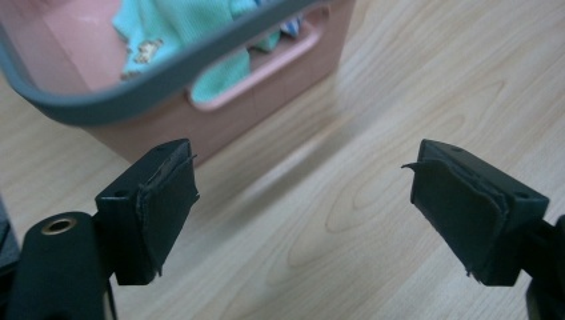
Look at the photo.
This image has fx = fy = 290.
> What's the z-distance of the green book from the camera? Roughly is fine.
I can't answer that: there isn't a green book in the photo.
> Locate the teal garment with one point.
<180, 20>
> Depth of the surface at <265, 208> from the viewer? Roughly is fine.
The camera sees the surface at <265, 208> at a depth of 178 mm.
